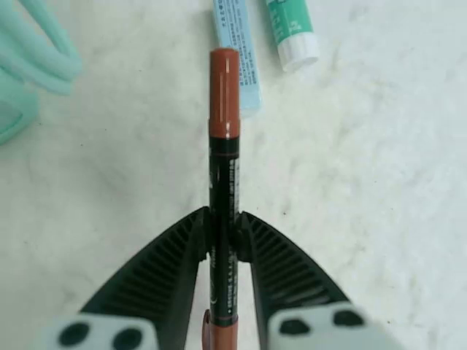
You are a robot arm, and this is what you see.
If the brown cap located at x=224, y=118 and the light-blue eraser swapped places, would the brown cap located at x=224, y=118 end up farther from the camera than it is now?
Yes.
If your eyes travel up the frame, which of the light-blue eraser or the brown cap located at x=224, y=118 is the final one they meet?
The light-blue eraser.
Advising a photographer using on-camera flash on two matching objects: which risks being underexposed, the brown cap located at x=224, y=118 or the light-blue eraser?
The light-blue eraser.
